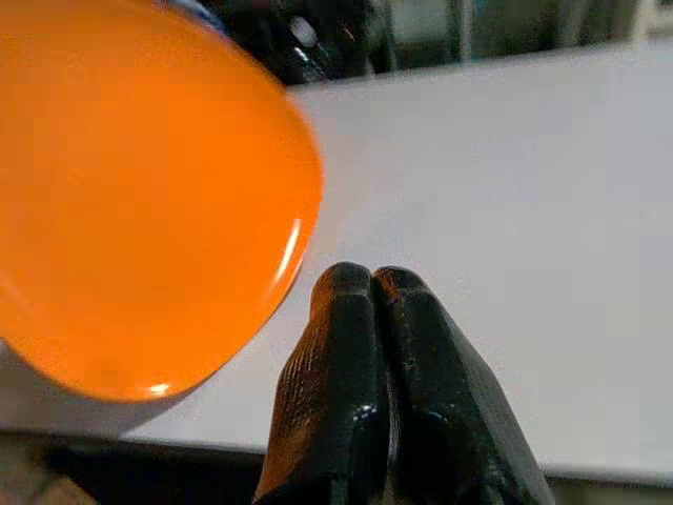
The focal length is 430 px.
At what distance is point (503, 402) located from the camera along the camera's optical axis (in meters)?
0.064

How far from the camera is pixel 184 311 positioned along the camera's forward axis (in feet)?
0.852

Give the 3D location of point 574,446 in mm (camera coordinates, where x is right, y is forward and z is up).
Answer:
(98, 173, -82)

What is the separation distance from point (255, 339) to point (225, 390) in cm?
3.6

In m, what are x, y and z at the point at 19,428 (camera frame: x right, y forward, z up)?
(-0.172, 0.228, -0.098)

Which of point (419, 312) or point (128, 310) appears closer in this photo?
point (419, 312)

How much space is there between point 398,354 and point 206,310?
218mm

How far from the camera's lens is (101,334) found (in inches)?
9.10

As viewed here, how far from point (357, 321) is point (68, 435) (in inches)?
8.93

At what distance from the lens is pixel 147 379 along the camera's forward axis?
0.758 ft

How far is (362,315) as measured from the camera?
0.236ft

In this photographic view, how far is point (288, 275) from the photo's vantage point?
0.290 meters

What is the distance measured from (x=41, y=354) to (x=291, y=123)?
224 mm

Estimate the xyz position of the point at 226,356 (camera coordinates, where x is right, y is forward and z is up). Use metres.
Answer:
(-0.064, 0.245, -0.063)

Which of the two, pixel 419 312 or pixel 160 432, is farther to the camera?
pixel 160 432

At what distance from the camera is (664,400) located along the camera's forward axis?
182mm

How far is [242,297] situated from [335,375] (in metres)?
0.224

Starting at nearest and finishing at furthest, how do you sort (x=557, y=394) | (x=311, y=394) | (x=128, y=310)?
1. (x=311, y=394)
2. (x=557, y=394)
3. (x=128, y=310)

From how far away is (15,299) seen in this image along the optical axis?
0.206 meters

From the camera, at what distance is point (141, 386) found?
228 millimetres

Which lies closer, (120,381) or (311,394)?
(311,394)

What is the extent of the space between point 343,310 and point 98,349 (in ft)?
0.677

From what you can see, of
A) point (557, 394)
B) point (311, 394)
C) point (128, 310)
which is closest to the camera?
point (311, 394)
